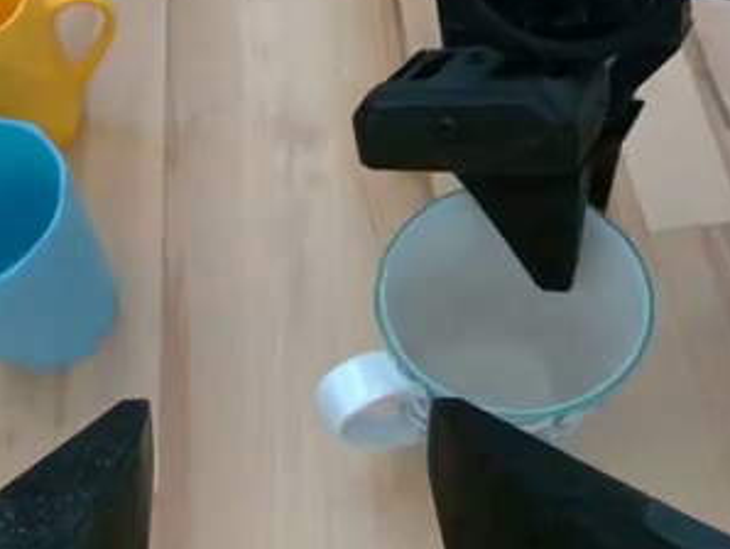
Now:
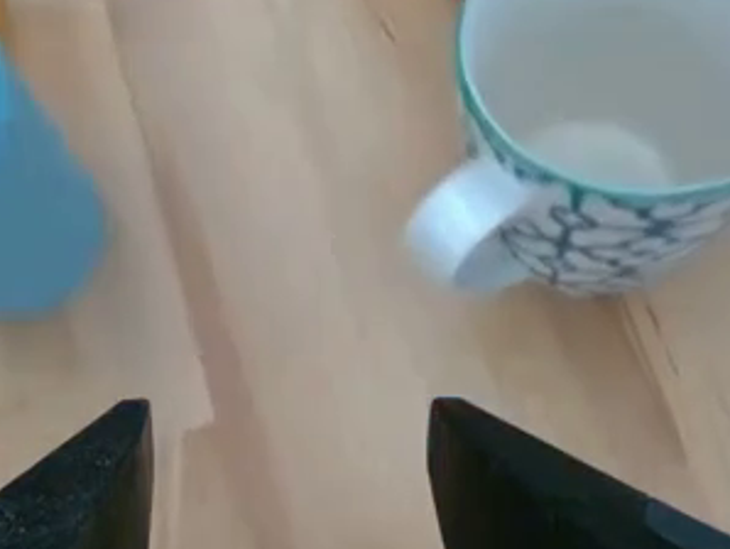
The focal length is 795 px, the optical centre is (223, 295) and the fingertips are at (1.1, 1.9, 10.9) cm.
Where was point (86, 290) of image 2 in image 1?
[87, 358]
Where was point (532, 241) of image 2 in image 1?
[414, 418]
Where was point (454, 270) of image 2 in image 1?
[340, 430]
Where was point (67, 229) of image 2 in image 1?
[84, 313]
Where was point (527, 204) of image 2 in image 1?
[407, 393]
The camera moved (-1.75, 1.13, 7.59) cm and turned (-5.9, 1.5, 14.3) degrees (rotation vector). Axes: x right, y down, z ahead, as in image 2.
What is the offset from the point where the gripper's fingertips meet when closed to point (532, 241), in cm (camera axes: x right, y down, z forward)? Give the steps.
Same point in image 1: (414, 418)
Lens distortion: small
Without the rotation = (414, 418) rotated by (5.9, -1.5, -14.3) degrees = (405, 288)
Disparity in x = 405 - 532 = -127 px
Pixels from centre = 405 - 223 = 182 px
Depth = (focal length * move right - pixels from centre * move ahead) / disparity = (795 * (-1.75) - 182 * 7.59) / (-127) = (-1391.25 - 1381.38) / (-127) = -2772.63 / (-127) = 21.8 cm
Right of the camera = (x - centre x) * depth / focal length = (532 - 223) * 21.8 / 795 = 8.5 cm
Down from the camera = (y - centre y) * depth / focal length = (241 - 295) * 21.8 / 795 = -1.5 cm
From the fingertips = (right, down, depth) - fingertips = (8.5, -1.5, 21.8) - (1.1, 1.9, 10.9) = (7.4, -3.4, 10.9) cm
Between the fingers? no
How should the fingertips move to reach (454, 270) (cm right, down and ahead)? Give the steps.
Same point in image 1: (340, 430)
Lens distortion: small
Without the rotation = (340, 430) rotated by (5.9, -1.5, -14.3) degrees = (337, 318)
Disparity in x = 337 - 454 = -117 px
Pixels from centre = 337 - 223 = 114 px
Depth = (focal length * move right - pixels from centre * move ahead) / disparity = (795 * (-1.75) - 114 * 7.59) / (-117) = (-1391.25 - 865.26) / (-117) = -2256.51 / (-117) = 19.3 cm
Right of the camera = (x - centre x) * depth / focal length = (454 - 223) * 19.3 / 795 = 5.6 cm
Down from the camera = (y - centre y) * depth / focal length = (270 - 295) * 19.3 / 795 = -0.6 cm
From the fingertips = (right, down, depth) - fingertips = (5.6, -0.6, 19.3) - (1.1, 1.9, 10.9) = (4.5, -2.5, 8.4) cm
Between the fingers? no
